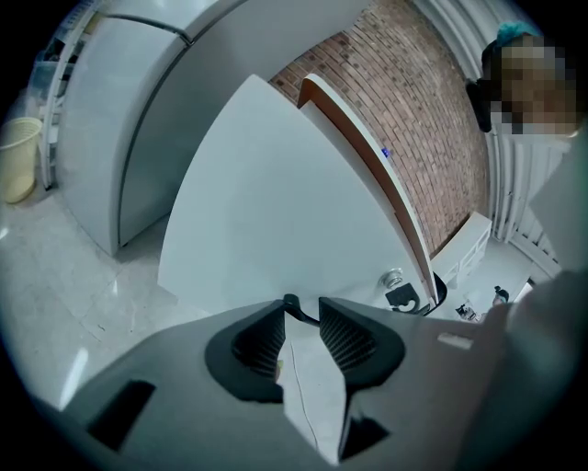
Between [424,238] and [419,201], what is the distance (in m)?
0.470

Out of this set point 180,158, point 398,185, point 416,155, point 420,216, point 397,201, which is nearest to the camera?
point 398,185

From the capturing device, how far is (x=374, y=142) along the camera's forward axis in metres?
0.183

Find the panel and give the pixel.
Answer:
[276, 202]

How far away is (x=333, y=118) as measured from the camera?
0.196 meters

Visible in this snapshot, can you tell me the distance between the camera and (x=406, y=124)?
619mm

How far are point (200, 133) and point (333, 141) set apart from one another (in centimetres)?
51.8

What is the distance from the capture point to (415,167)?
30.09 inches

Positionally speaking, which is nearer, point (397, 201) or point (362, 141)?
point (362, 141)

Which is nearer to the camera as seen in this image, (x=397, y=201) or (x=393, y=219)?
(x=397, y=201)

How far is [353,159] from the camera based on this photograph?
0.247 meters

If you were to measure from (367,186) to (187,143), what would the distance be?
608 mm

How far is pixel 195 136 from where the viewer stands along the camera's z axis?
0.387 metres

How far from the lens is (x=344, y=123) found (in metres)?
0.189

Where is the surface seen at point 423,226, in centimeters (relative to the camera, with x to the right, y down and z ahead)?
(115.8, -4.6, 102.7)

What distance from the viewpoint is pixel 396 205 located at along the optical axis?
0.924 feet

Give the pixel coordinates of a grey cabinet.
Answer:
(102, 120)

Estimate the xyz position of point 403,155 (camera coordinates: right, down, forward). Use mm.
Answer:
(706, -505, 724)

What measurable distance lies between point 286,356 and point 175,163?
93.2 centimetres
